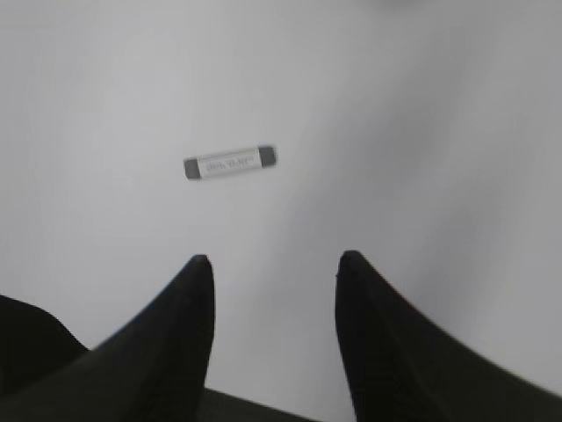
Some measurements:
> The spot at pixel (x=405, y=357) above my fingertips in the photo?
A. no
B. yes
A
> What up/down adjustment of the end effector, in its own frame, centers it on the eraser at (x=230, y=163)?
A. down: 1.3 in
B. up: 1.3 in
A
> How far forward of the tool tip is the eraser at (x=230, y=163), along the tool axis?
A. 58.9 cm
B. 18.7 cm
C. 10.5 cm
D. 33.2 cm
B
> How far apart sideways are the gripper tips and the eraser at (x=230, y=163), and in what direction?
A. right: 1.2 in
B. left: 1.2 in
B
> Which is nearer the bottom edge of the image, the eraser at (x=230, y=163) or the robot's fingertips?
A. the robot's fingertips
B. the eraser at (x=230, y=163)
A
